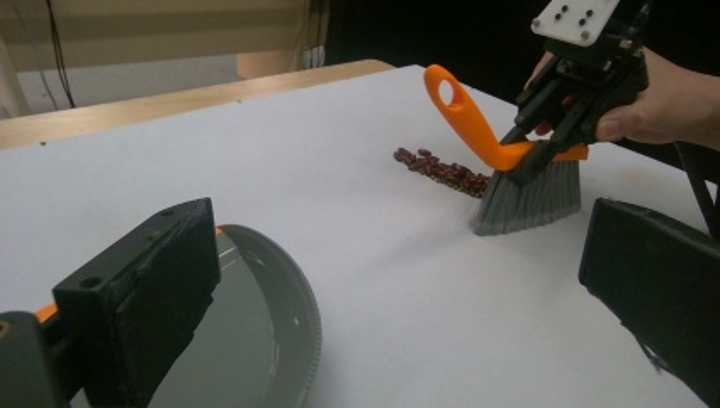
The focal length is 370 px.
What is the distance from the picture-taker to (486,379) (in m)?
0.21

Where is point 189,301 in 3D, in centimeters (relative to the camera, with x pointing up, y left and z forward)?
(-2.0, 3.5, 7.6)

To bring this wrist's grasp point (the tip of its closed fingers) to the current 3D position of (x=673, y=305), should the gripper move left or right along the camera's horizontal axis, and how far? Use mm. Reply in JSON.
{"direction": "right", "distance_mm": 50}

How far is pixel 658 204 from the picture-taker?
0.42 m

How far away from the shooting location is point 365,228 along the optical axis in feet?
0.98

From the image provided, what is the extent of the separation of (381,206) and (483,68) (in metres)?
0.88

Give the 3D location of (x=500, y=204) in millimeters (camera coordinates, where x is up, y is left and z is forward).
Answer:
(-2, -123, 317)

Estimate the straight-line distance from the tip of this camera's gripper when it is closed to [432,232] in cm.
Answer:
20.4

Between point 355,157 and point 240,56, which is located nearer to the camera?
point 355,157

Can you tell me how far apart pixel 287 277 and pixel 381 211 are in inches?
4.92

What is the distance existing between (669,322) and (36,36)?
158.3 cm

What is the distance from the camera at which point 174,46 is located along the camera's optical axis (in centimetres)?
141.0

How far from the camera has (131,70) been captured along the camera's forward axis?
1360 mm

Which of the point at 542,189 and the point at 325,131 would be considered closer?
the point at 542,189

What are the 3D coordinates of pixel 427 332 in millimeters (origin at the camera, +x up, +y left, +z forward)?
(-81, -43, 229)

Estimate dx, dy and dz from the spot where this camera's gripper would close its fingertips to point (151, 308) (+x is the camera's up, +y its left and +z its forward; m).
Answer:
(-0.012, 0.046, -0.049)

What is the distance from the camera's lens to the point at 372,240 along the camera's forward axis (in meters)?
0.29

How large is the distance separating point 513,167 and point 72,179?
35.6cm

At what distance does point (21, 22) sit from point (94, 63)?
7.82 inches

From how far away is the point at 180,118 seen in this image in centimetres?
39.5

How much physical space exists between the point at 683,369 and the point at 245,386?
0.572 ft

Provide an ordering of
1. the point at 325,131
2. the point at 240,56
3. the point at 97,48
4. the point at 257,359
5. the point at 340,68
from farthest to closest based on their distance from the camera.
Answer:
the point at 240,56 → the point at 97,48 → the point at 340,68 → the point at 325,131 → the point at 257,359

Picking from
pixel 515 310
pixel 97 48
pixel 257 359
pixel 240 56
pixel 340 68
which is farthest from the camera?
pixel 240 56

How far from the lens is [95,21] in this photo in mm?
1201

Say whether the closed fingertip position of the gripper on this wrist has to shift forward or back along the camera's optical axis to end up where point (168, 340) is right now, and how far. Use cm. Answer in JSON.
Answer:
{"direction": "back", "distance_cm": 4.4}

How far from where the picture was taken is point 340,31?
1.53 m

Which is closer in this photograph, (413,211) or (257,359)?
(257,359)
